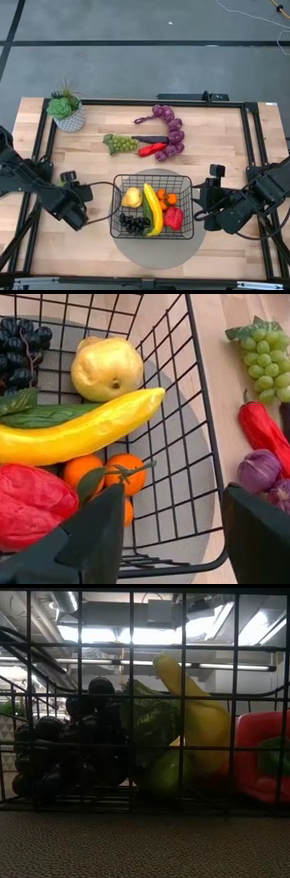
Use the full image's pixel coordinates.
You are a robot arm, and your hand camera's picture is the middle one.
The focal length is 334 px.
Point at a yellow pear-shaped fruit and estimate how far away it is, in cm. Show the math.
Pixel: (105, 367)
Edges: (70, 369), (143, 369)
Size in the image = 143 - 70 = 73 px
Real size ≈ 7.6 cm
Distance = focal length * real size / size in the image = 334 * 7.6 / 73 = 34.8 cm
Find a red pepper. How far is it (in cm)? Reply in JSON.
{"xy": [21, 506], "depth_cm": 25.1}
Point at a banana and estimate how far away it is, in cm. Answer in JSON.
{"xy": [58, 431], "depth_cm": 27.9}
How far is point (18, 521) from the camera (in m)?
0.244
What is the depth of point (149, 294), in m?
0.487
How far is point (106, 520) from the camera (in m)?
0.076
